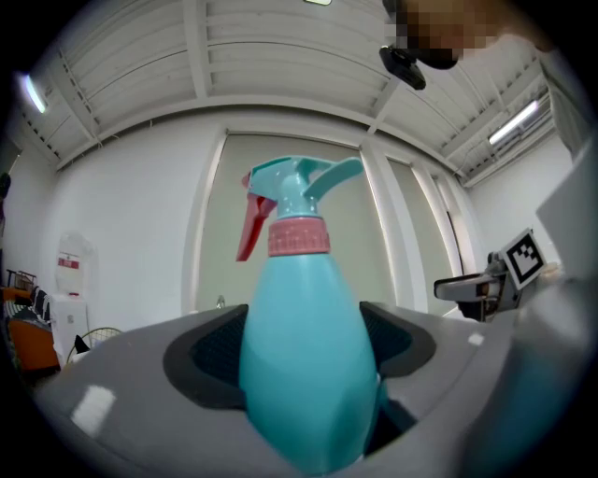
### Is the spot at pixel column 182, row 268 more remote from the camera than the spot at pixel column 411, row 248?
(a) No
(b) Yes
a

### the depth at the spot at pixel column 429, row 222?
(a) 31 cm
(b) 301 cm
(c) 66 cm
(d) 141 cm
d

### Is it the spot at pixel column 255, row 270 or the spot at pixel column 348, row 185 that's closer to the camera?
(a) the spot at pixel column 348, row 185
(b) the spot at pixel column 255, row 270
b

